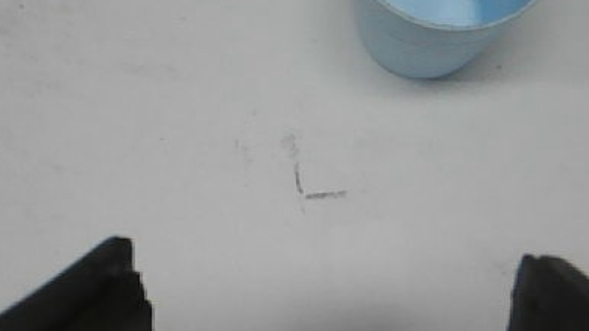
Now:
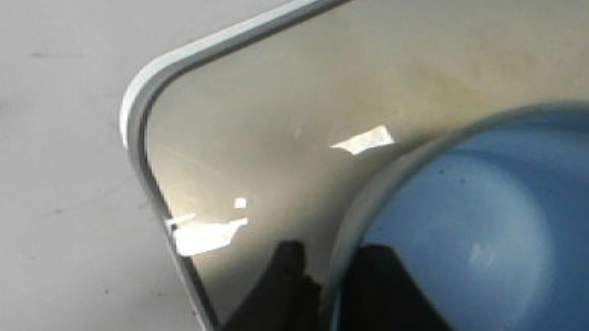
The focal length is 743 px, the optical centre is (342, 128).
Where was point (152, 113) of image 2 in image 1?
out of view
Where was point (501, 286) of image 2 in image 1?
out of view
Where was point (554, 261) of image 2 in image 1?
out of view
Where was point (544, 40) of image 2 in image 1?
out of view
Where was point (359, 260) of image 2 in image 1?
on the gripper
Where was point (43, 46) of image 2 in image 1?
out of view
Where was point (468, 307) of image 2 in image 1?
out of view
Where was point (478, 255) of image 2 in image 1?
out of view
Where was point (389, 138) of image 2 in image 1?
out of view
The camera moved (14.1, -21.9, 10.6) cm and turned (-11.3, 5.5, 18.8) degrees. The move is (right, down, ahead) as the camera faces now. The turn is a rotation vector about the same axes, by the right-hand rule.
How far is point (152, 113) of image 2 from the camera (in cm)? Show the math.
In image 1: out of view, so can't triangulate
Depth ~ 18.8 cm
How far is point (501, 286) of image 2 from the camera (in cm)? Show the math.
In image 1: out of view, so can't triangulate
Depth ~ 19.0 cm
